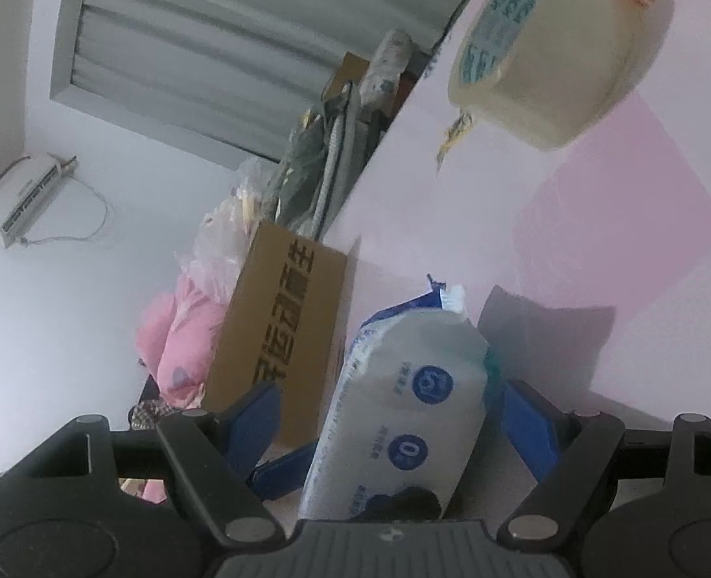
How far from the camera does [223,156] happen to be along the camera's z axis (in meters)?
3.209

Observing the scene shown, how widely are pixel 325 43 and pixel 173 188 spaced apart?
1.467m

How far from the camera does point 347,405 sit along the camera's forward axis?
0.463 feet

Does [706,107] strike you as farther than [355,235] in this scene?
No

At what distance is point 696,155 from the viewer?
0.403 feet

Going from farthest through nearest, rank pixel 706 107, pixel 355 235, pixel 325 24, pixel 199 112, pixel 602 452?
pixel 199 112 → pixel 325 24 → pixel 355 235 → pixel 706 107 → pixel 602 452

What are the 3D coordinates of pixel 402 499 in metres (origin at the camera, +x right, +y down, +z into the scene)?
(0.014, 0.066, 0.142)

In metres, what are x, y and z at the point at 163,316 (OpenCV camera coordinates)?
(-0.533, 0.078, 1.270)

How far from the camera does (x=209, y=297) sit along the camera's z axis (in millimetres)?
1027

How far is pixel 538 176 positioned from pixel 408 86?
162.9 cm

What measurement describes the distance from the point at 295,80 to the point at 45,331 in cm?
222.0

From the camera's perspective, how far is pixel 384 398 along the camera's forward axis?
138mm

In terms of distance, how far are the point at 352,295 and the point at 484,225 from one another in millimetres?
234

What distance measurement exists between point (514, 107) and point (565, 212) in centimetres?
5.1

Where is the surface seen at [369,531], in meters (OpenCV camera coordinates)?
(0.001, 0.031, 0.057)

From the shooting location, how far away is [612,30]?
15.9cm

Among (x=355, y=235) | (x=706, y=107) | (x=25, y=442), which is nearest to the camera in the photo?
(x=706, y=107)

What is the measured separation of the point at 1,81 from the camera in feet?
7.799

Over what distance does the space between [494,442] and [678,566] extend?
0.140m

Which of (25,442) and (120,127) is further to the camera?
(120,127)

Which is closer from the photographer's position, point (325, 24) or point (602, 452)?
point (602, 452)

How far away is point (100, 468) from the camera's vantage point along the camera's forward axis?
0.068 metres

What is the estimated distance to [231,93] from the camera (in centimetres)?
304.8
